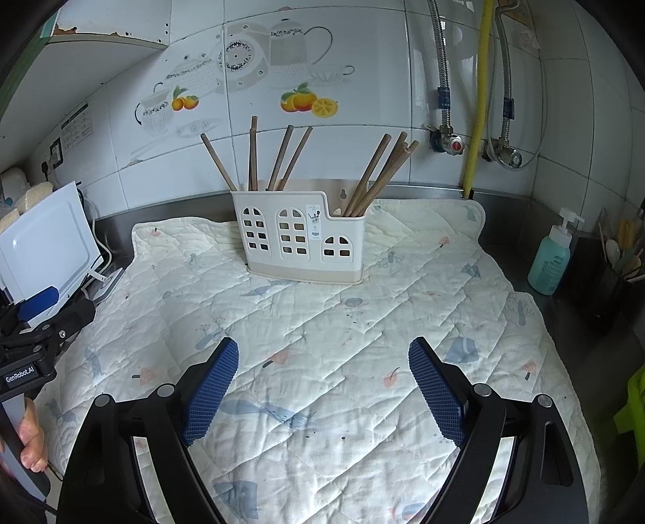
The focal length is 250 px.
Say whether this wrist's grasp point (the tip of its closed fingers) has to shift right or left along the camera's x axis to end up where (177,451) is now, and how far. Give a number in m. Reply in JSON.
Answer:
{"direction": "left", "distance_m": 0.039}

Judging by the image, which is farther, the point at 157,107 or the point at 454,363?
the point at 157,107

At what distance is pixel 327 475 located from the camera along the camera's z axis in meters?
0.159

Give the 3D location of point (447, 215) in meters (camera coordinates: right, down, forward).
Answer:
(0.243, -0.114, 0.426)

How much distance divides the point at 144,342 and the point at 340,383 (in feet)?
0.914

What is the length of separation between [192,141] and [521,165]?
2.137 ft

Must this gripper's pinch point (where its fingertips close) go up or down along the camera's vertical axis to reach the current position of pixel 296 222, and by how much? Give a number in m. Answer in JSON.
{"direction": "up", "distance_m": 0.106}

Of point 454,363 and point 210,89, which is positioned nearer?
point 454,363

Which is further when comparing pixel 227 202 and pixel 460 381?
pixel 227 202

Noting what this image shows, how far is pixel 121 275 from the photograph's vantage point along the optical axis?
0.413 m

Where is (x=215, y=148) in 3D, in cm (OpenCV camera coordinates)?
(-20.6, -24.3, 40.4)

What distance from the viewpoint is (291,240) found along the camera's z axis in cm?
34.9

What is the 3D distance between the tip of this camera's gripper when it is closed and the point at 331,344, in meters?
0.157

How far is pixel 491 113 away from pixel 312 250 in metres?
0.426

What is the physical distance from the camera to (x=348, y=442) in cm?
18.3

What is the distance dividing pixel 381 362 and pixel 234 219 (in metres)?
0.374

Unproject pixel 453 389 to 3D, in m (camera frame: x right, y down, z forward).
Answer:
(0.046, 0.040, 0.071)

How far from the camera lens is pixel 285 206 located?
318 millimetres

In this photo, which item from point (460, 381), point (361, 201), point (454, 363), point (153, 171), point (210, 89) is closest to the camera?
point (460, 381)

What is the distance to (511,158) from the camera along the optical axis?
0.990 ft

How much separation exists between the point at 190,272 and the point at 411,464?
450 mm

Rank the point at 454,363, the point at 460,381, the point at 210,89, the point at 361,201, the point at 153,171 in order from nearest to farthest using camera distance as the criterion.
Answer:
the point at 460,381
the point at 454,363
the point at 361,201
the point at 210,89
the point at 153,171

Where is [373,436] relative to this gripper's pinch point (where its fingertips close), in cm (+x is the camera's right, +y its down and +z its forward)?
(4.6, 10.9, 5.7)

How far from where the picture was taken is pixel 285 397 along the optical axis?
0.741ft

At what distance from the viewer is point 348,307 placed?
1.083 ft

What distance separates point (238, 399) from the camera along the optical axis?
0.222m

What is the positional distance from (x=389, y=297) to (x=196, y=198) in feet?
1.338
